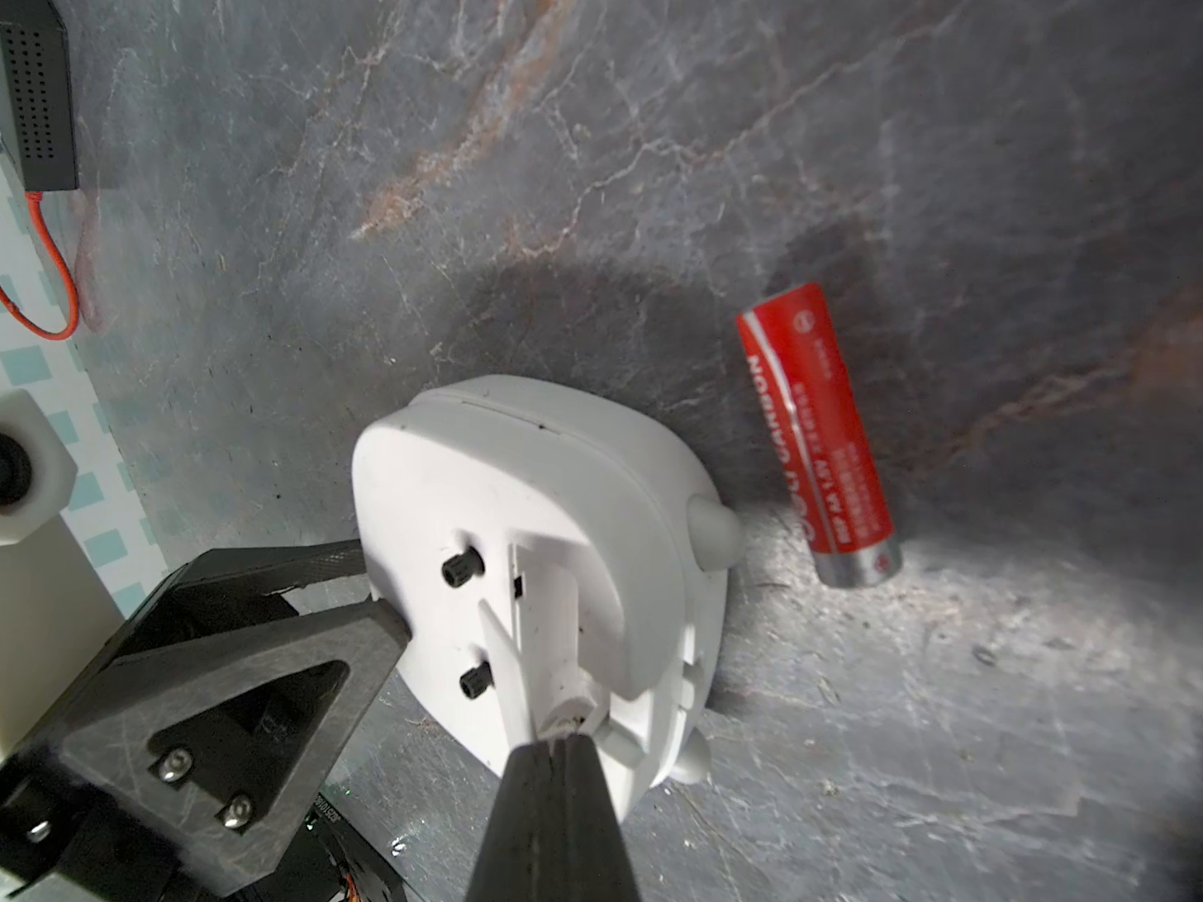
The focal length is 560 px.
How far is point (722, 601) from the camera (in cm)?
12.4
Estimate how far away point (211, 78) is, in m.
0.20
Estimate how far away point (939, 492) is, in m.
0.09
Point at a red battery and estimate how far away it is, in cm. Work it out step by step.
Pixel: (790, 344)
Opposite edges: (775, 297), (862, 585)
Apparent size = √((862 − 775)² + (585 − 297)²) = 301 px
Physical size ≈ 4.7 cm
Distance = focal length × physical size ÷ apparent size = 560 × 4.7 ÷ 301 = 8.7 cm
